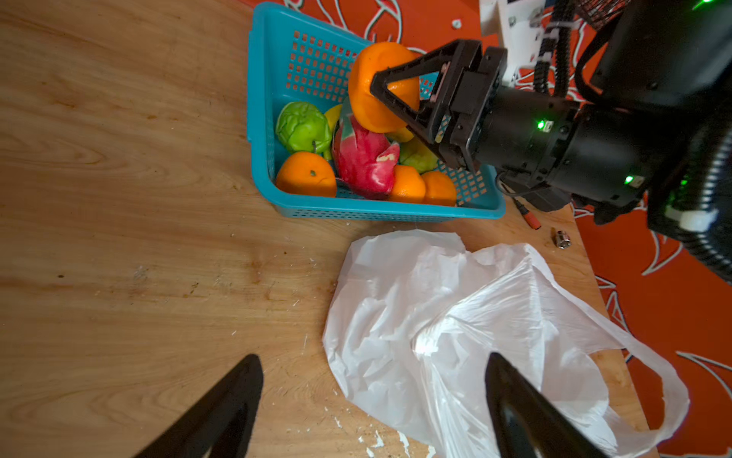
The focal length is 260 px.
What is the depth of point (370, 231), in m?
0.388
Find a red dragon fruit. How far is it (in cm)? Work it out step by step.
Position in the image: (364, 155)
Opposite edges: (333, 139), (394, 180)
Size in pixels = √((394 − 333)² + (180 − 139)²) = 73 px
Real size ≈ 10.0 cm
Depth = focal length × real size ÷ size in pixels = 260 × 10.0 ÷ 73 = 35.6 cm
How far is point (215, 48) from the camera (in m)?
0.381
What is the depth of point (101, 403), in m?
0.207
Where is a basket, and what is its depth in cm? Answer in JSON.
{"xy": [303, 53], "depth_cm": 36.6}
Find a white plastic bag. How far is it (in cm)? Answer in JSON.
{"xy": [433, 304], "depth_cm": 23.9}
